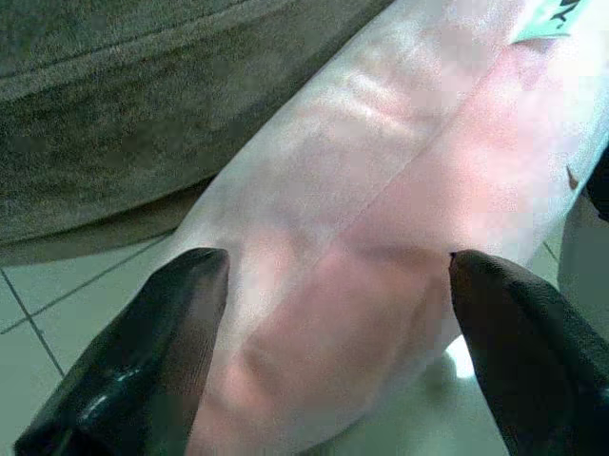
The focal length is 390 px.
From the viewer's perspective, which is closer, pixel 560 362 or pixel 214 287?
pixel 560 362

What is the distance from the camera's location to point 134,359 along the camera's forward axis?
0.061 meters

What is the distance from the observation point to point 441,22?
0.123 metres

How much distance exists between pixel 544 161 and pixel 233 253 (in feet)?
0.324

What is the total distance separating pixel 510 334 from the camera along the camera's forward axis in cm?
7.6

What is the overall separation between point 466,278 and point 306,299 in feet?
0.134

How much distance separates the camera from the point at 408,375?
110 millimetres

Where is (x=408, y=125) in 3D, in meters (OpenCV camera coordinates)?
(0.030, -0.031, 0.116)

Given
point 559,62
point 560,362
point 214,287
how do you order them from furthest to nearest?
1. point 559,62
2. point 214,287
3. point 560,362

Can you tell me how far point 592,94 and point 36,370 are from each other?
0.505m

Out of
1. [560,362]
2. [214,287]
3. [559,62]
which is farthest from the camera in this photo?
[559,62]

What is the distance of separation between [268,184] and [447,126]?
0.057 metres

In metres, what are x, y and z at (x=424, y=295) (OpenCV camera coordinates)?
(0.032, 0.019, 0.107)

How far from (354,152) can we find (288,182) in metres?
0.022

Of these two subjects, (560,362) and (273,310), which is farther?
(273,310)

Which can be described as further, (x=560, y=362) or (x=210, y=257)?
(x=210, y=257)

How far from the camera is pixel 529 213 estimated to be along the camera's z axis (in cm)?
11.6

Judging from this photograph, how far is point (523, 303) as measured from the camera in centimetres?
7.3

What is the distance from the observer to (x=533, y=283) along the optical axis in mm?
76

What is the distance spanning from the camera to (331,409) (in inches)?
4.18

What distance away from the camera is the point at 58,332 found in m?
0.413

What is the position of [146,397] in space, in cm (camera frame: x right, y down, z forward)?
(-2.5, 2.6, 6.0)

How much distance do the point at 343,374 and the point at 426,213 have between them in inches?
1.98
